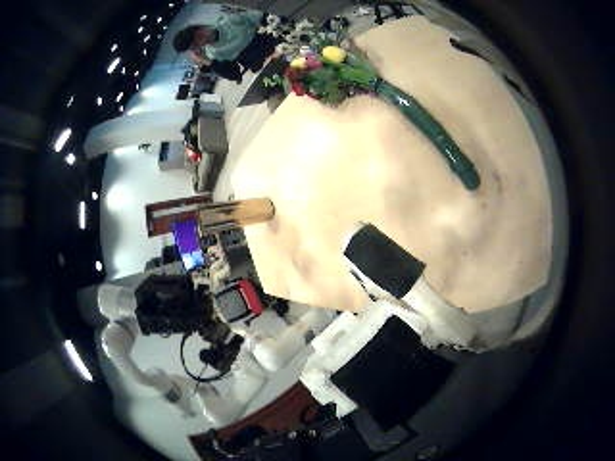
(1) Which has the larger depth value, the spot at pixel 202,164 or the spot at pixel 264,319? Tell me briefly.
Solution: The spot at pixel 202,164 is the more distant one.
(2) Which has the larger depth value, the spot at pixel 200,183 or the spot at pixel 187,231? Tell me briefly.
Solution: The spot at pixel 200,183 is the more distant one.
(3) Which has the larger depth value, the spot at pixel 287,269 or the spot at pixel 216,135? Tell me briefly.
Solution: The spot at pixel 216,135 is the more distant one.
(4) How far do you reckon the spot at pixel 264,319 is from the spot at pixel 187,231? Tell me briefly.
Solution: Somewhere around 1.71 m.
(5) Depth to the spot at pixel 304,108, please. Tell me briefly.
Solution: It's 0.38 m away.
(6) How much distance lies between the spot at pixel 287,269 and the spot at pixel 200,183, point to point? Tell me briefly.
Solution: approx 3.57 m
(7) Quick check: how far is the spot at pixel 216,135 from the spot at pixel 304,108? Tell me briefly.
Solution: Straight line: 2.91 m.
